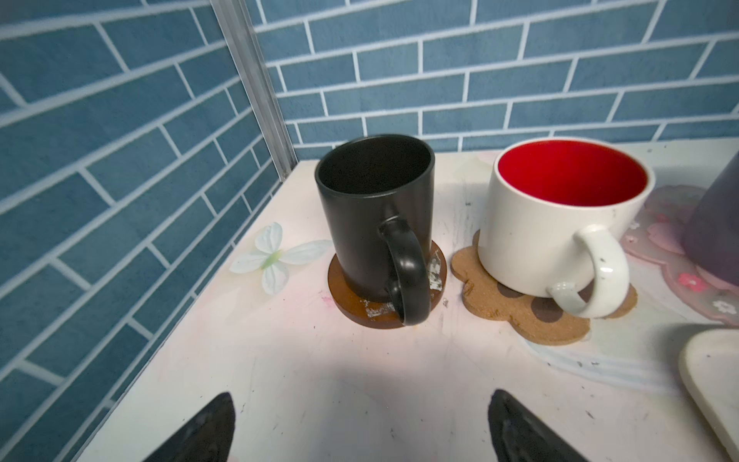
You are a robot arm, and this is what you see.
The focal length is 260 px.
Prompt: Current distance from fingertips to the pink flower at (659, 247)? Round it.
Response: My estimate: 29 cm.

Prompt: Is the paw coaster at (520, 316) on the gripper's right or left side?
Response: right

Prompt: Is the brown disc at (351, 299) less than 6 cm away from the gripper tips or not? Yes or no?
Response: No

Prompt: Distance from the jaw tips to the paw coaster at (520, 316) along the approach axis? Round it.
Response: The paw coaster at (520, 316) is 9 cm ahead.

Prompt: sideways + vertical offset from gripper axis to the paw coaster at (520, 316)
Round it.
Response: The gripper should go 12 cm right and 4 cm down.

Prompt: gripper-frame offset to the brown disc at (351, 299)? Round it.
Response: The fingertips will meet the brown disc at (351, 299) after a gripper-frame move of 1 cm left, 5 cm down and 12 cm forward.

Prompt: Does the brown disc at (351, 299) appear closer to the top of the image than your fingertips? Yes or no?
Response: Yes.

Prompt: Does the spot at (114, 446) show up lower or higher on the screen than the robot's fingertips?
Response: In the photo, the spot at (114, 446) appears lower than the robot's fingertips.

